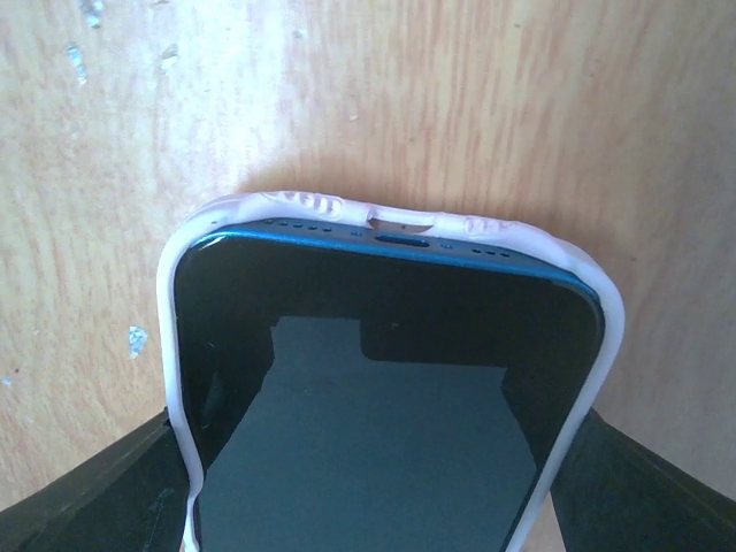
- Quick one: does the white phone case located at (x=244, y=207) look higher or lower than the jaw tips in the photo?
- Higher
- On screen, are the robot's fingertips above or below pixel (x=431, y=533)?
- Above
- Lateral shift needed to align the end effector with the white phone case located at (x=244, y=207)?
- Left by 2.0cm
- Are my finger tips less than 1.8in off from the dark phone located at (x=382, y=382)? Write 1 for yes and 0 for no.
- 1
